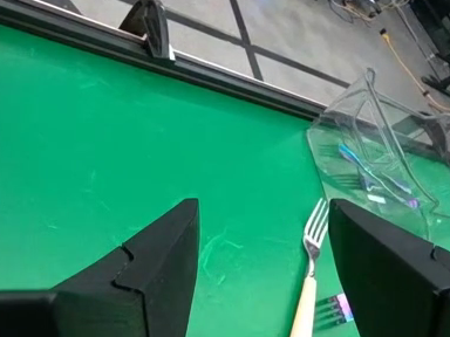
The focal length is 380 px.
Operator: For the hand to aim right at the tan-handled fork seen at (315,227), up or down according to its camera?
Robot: down
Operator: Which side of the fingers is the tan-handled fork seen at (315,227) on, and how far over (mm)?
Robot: right by 76 mm
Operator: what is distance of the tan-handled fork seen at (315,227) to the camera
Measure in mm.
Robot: around 386 mm
